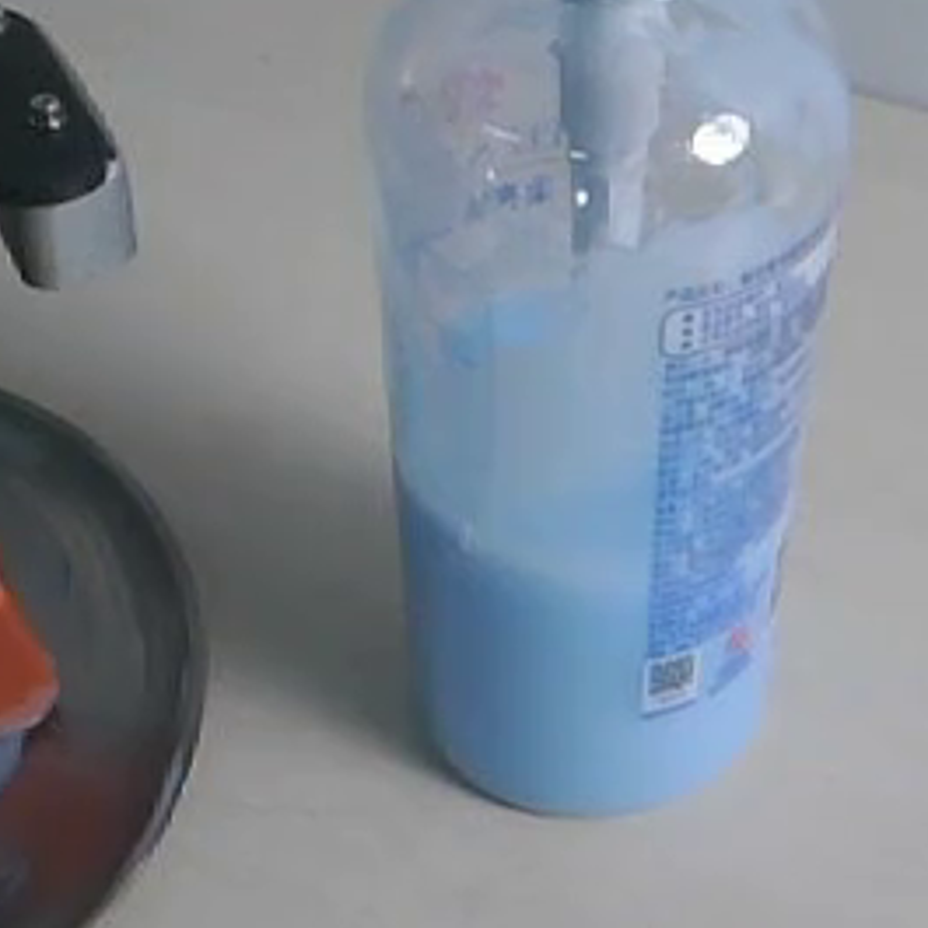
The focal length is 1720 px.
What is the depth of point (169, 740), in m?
0.382
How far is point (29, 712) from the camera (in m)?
0.355
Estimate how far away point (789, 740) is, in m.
0.395
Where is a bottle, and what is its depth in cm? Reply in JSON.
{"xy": [607, 113], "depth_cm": 26.8}
